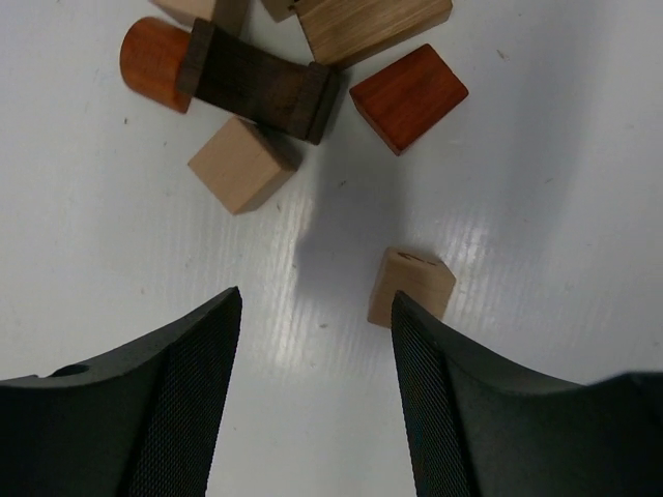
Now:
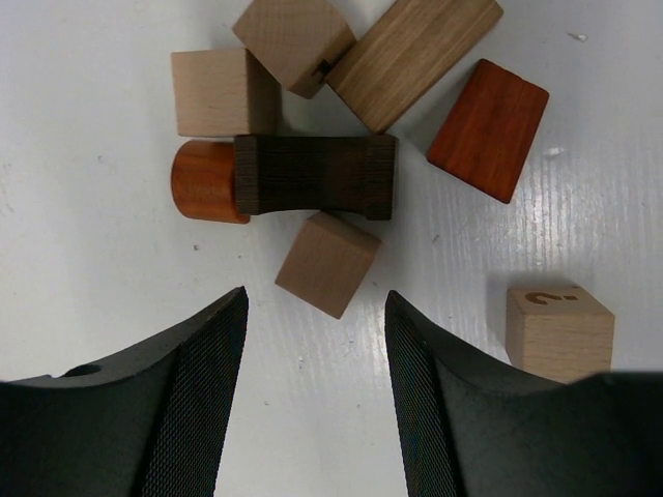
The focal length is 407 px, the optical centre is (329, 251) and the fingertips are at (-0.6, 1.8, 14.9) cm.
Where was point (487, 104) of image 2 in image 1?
[417, 75]
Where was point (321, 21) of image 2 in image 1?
out of view
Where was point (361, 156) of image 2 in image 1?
[301, 81]
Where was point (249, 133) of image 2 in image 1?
[210, 19]
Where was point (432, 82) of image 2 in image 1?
[380, 42]
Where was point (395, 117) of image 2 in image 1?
[341, 60]
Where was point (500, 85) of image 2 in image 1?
[433, 68]
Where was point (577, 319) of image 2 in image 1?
[428, 275]
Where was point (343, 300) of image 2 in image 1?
[244, 198]
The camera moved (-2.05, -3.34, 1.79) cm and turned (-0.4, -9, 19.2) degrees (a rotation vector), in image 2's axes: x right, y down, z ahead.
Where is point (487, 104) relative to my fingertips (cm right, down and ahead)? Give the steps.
Match in image 1: (417, 75)
Lens distortion: small
With the camera's turn undone = (417, 75) rotated by (0.4, 9, -19.2) degrees = (419, 35)
Parallax in y = 35 - 104 = -69 px
Pixels from centre = 35 - 251 = -216 px
Depth = (focal length × move down - pixels from centre × move ahead) / parallax = (407 × (-3.34) - (-216) × 1.79) / (-69) = (-1359.38 - (-386.64)) / (-69) = -972.74 / (-69) = 14.1 cm
Right of the camera = (x - centre x) × depth / focal length = (487 - 329) × 14.1 / 407 = 5.5 cm
Down from the camera = (y - centre y) × depth / focal length = (104 - 251) × 14.1 / 407 = -5.1 cm
Offset = (right, down, depth) - fingertips = (5.5, -5.1, 14.1) - (-0.6, 1.8, 14.9) = (6.1, -6.9, -0.8) cm
Would closing now pinch that exact spot? no
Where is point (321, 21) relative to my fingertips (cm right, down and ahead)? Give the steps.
Match in image 1: out of view, so can't triangulate
Depth ≈ 13.4 cm
Right of the camera = (x - centre x) × depth / focal length = (321 - 329) × 13.4 / 407 = -0.3 cm
Down from the camera = (y - centre y) × depth / focal length = (21 - 251) × 13.4 / 407 = -7.6 cm
Offset = (right, down, depth) - fingertips = (-0.3, -7.6, 13.4) - (-0.6, 1.8, 14.9) = (0.3, -9.4, -1.5) cm
Would closing now pinch that exact spot? no
